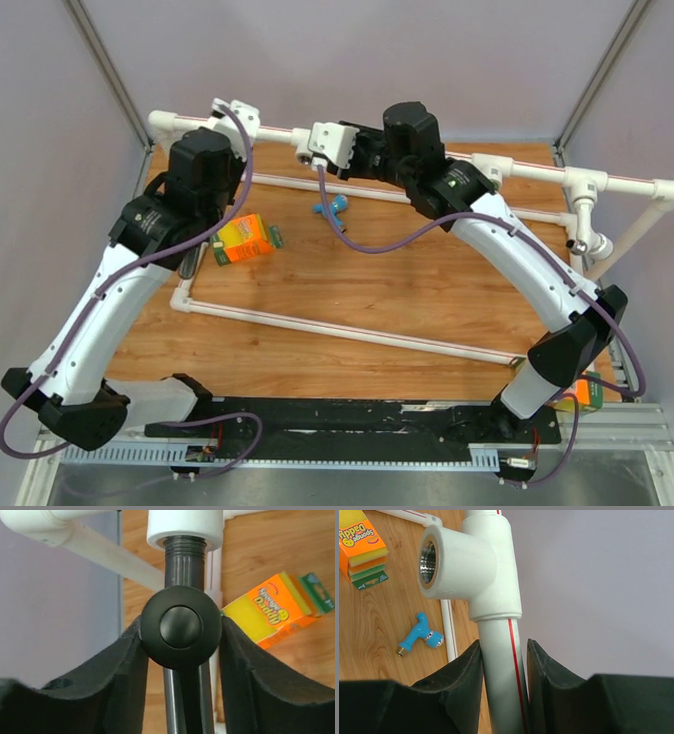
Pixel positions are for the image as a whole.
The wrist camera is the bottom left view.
What distance is the dark-brown faucet @ (x=180, y=627) from the robot's fingertips (cm)?
=> 3.9 centimeters from the fingertips.
